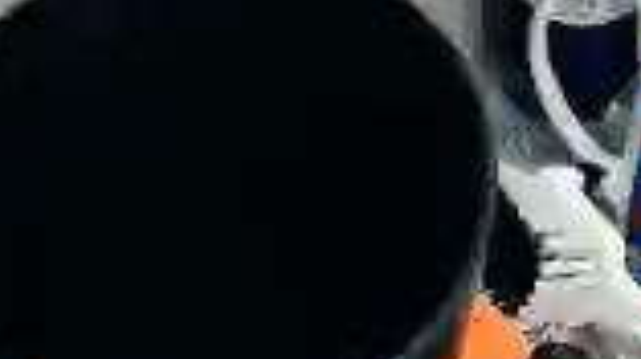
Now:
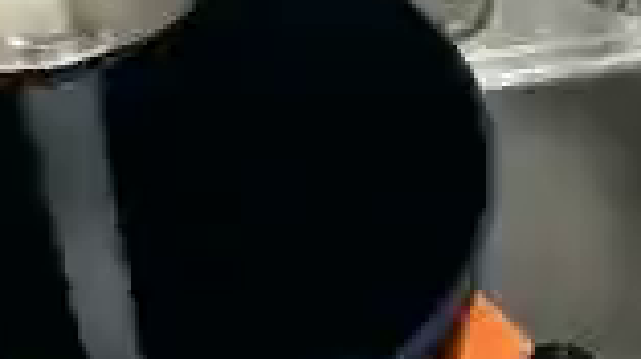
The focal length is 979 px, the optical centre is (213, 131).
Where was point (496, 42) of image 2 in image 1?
hidden
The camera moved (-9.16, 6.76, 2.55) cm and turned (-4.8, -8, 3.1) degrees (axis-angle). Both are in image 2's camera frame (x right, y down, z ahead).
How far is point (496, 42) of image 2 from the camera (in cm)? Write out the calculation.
Match in image 1: hidden, so can't triangulate
Estimated depth ≈ 38.6 cm
